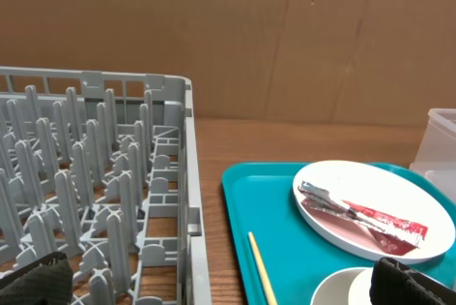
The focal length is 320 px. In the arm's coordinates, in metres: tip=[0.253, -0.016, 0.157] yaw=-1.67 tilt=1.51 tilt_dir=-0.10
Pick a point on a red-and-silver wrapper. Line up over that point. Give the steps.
Red-and-silver wrapper: pixel (399, 234)
Where the gripper would land: below the image
Offset right in the image ≈ 0.190 m
Offset up in the image ≈ 0.169 m
Image right, in the arm's axes = (cos(yaw), sin(yaw)) = (cos(-1.67), sin(-1.67)) = (-0.099, -0.995)
Image up, in the arm's axes = (-sin(yaw), cos(yaw)) = (0.995, -0.099)
Move = offset right × image right + offset up × image up = 0.190 × (-0.099, -0.995) + 0.169 × (0.995, -0.099) = (0.149, -0.206) m
New position = tip + move = (0.253, -0.016) + (0.149, -0.206) = (0.402, -0.222) m
Length of the move = √(0.149² + (-0.206)²) = 0.254 m
Lined up already (within 0.02 m)? 0.254 ≥ 0.02, so no
